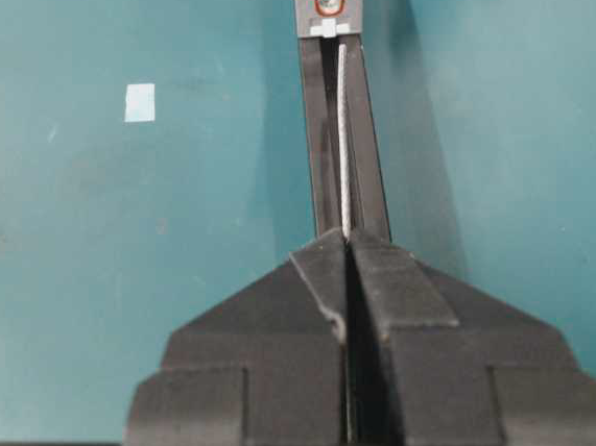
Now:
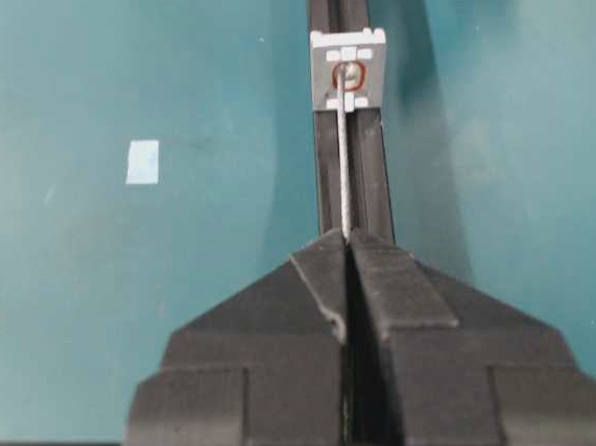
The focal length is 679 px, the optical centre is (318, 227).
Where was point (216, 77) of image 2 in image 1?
[207, 26]
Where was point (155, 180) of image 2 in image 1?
[152, 119]
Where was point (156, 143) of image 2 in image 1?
[151, 85]
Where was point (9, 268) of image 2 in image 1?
[14, 200]
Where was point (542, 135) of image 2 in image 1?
[516, 70]
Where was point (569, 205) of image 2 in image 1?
[543, 131]
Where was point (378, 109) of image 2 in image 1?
[358, 35]
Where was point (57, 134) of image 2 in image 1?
[57, 80]
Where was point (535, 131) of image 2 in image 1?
[510, 67]
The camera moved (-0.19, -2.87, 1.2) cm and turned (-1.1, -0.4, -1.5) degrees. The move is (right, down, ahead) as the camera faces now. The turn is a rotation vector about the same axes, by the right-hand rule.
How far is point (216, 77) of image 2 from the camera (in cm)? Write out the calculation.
Match in image 1: (207, 26)
Lens distortion: small
Corrected for the turn = (207, 26) rotated by (1.1, 0.4, 1.5) degrees = (217, 9)
Shift in y = 9 - 77 = -68 px
Pixels from centre = 9 - 227 = -218 px
Depth = (focal length * move down - pixels from centre * move ahead) / shift = (679 * (-2.87) - (-218) * 1.2) / (-68) = (-1948.73 - (-261.6)) / (-68) = -1687.13 / (-68) = 24.8 cm
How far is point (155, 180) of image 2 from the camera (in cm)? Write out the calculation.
Match in image 1: (152, 119)
Lens distortion: small
Corrected for the turn = (152, 119) rotated by (1.1, 0.4, 1.5) degrees = (160, 102)
Shift in y = 102 - 180 = -78 px
Pixels from centre = 102 - 227 = -125 px
Depth = (focal length * move down - pixels from centre * move ahead) / shift = (679 * (-2.87) - (-125) * 1.2) / (-78) = (-1948.73 - (-150)) / (-78) = -1798.73 / (-78) = 23.1 cm
